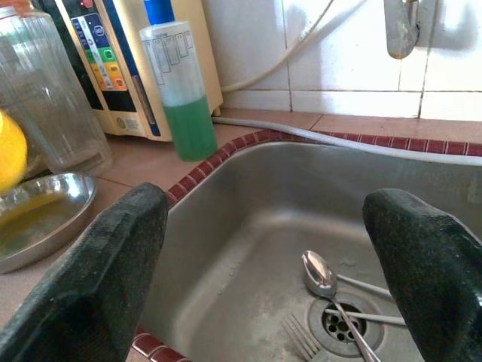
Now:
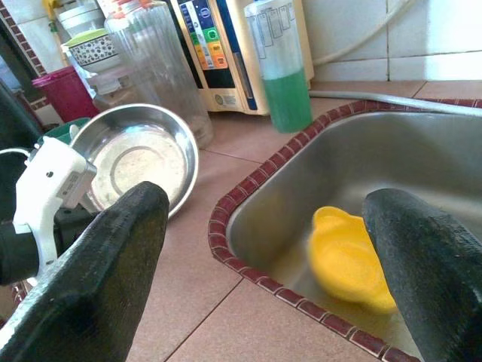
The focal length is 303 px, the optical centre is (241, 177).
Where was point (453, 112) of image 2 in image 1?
[342, 145]
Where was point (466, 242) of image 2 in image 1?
on the gripper
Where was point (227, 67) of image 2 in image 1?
[127, 90]
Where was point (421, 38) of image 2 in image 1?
[316, 75]
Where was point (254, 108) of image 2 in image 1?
[158, 134]
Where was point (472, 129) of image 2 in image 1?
[358, 161]
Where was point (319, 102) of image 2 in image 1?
[226, 130]
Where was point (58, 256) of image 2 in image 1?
out of view
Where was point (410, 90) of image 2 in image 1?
[308, 123]
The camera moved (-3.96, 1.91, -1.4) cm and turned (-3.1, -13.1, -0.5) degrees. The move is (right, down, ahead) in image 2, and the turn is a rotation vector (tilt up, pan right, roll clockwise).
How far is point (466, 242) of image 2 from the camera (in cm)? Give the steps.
Match in image 1: it moves with the camera, so can't triangulate
Depth ≈ 6.5 cm
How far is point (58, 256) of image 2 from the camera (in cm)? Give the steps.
Match in image 1: out of view, so can't triangulate
Depth ≈ 23.1 cm
